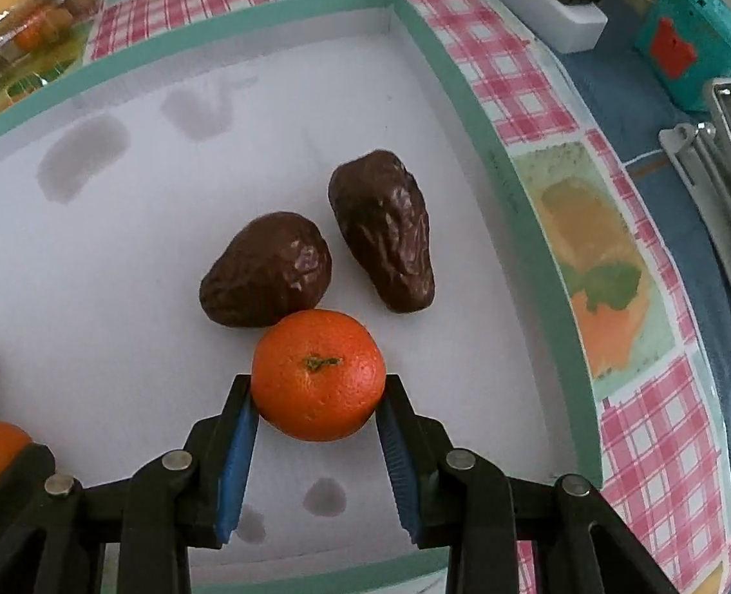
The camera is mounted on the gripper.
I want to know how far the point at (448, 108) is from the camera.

The range from the camera to the point at (448, 108) is 15.7 centimeters.

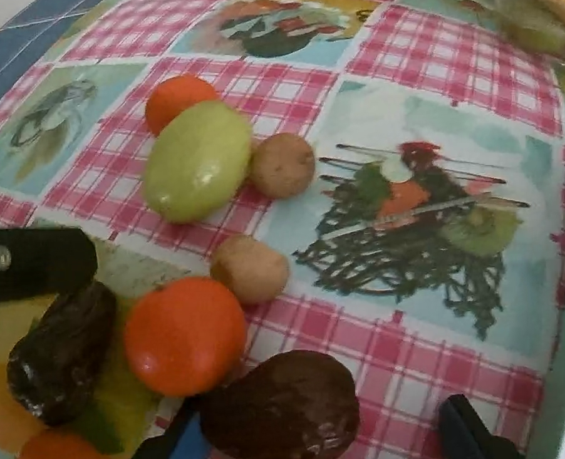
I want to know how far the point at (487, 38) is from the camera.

The range from the camera to the point at (487, 38) is 22.8 centimeters.

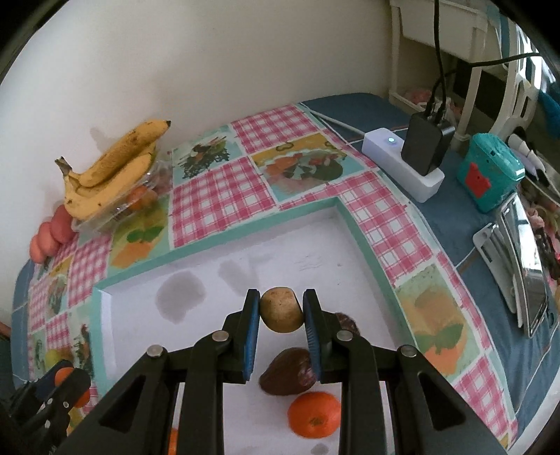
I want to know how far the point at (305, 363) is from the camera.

The range from the camera to the point at (305, 363) is 12.8 centimeters.

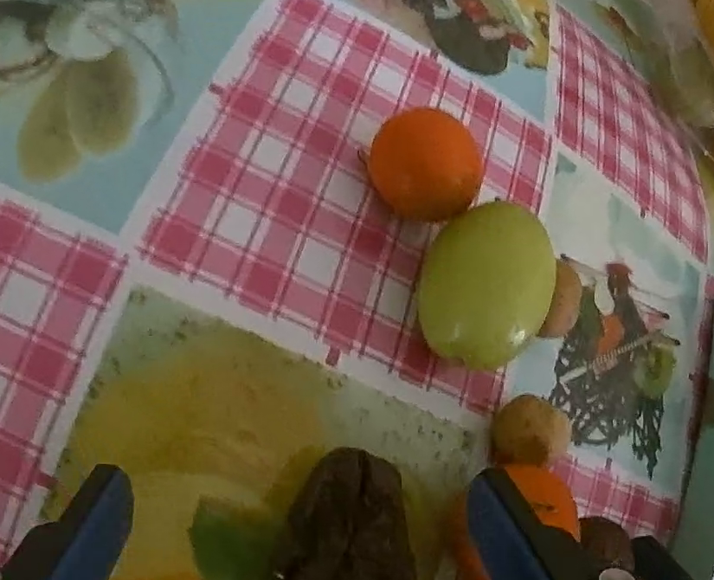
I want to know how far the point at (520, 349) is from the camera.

The range from the camera to the point at (520, 349) is 14.9 centimeters.

